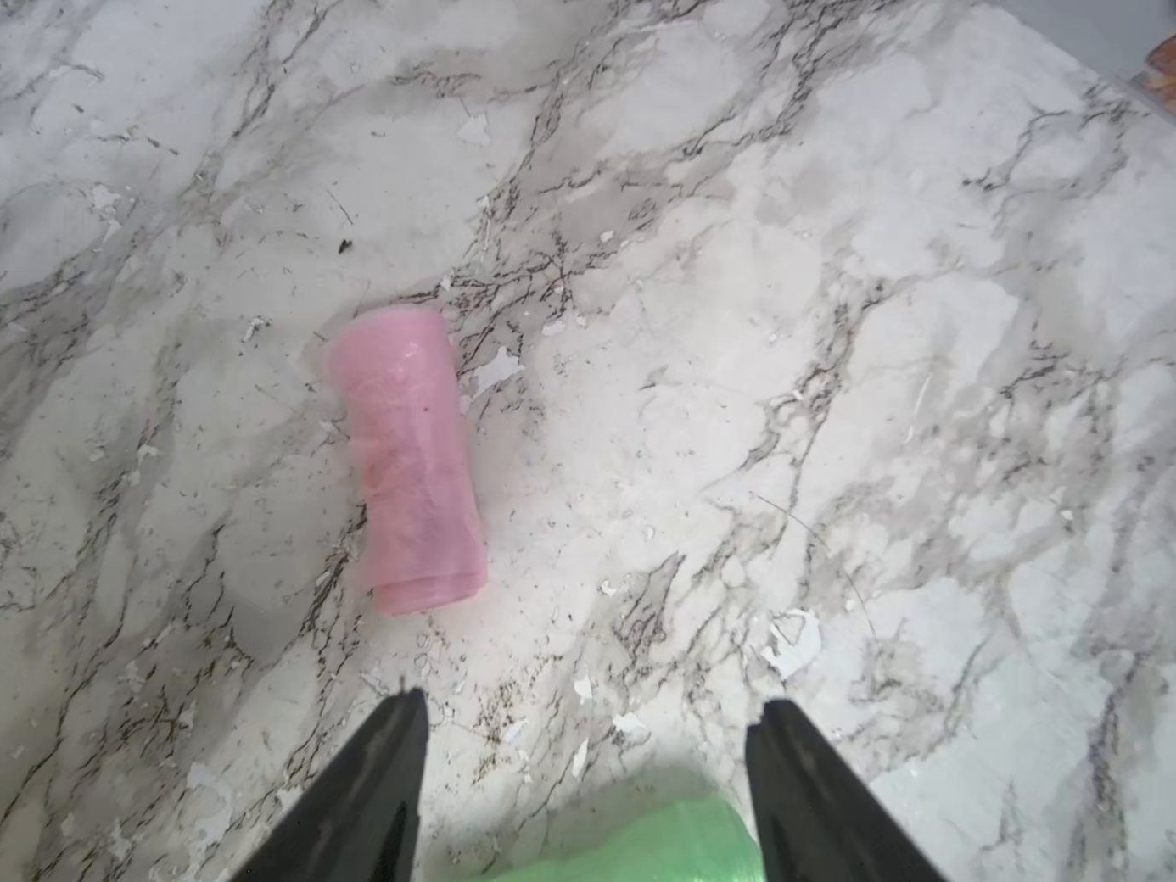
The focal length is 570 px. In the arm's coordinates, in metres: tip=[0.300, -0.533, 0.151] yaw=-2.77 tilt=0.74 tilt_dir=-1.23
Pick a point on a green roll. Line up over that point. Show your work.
Green roll: at (641, 848)
Where the gripper would land: (570, 632)
Error right in the image ≈ 0.023 m
Error up in the image ≈ -0.062 m
Image right, in the arm's axes = (cos(yaw), sin(yaw)) = (cos(-2.77), sin(-2.77)) = (-0.932, -0.363)
Image up, in the arm's axes = (-sin(yaw), cos(yaw)) = (0.363, -0.932)
Move = error right * image right + error up * image up = 0.023 * (-0.932, -0.363) + (-0.062) * (0.363, -0.932) = (-0.044, 0.049) m
Goal = tip + move = (0.300, -0.533) + (-0.044, 0.049) = (0.256, -0.484) m
Distance to move = sqrt((-0.044)^2 + 0.049^2) = 0.066 m
Already lined up (within 0.02 m)? 0.066 >= 0.02, so no
